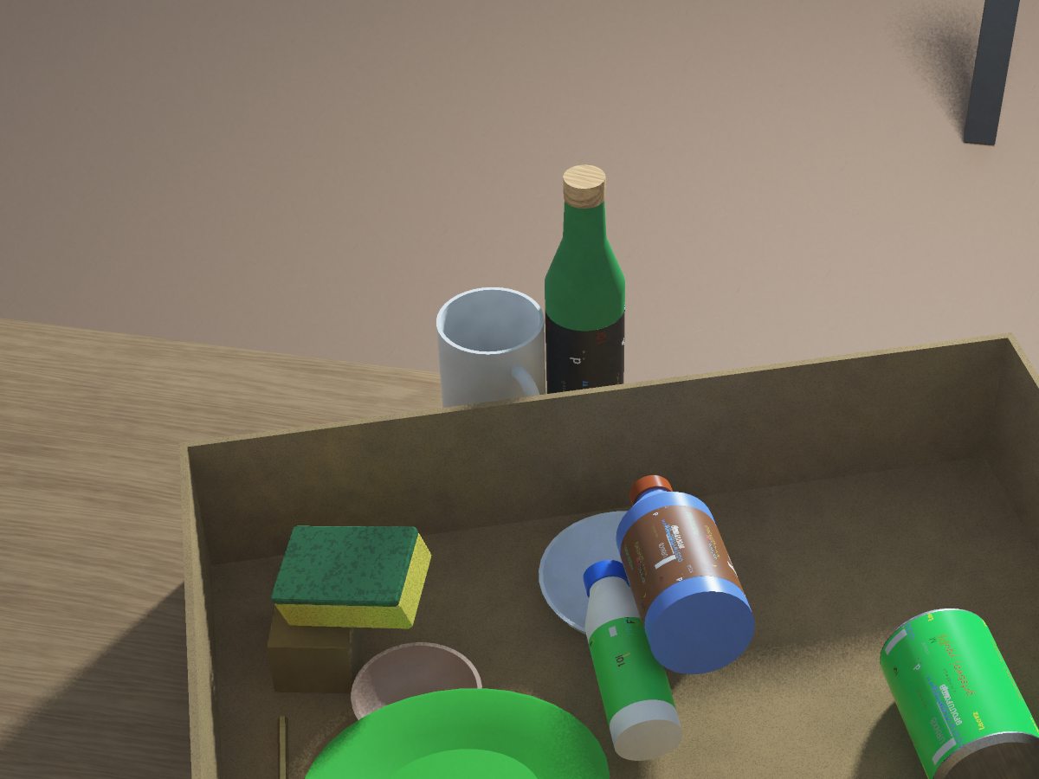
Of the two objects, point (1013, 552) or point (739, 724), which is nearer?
point (739, 724)

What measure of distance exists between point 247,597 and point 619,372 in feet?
1.07

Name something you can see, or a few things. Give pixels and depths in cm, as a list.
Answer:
- bottle (628, 668): 112.4 cm

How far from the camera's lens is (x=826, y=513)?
4.318 feet

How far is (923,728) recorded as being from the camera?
1100mm

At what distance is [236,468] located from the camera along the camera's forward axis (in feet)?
4.06

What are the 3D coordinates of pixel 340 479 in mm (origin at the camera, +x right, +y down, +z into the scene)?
(-127, 64, 1260)

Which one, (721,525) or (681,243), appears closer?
(721,525)

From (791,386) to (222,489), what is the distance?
412 mm

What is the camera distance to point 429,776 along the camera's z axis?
43.51 inches

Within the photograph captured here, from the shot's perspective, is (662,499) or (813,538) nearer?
(662,499)

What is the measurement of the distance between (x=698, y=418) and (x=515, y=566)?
17.0cm

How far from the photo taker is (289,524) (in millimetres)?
1280

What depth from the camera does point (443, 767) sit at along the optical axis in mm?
1112

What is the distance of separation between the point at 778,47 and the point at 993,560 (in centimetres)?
233.8

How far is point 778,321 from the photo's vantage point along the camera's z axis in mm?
2818

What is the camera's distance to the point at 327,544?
1.17 meters

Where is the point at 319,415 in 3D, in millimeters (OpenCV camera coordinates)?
(-160, 20, 1421)
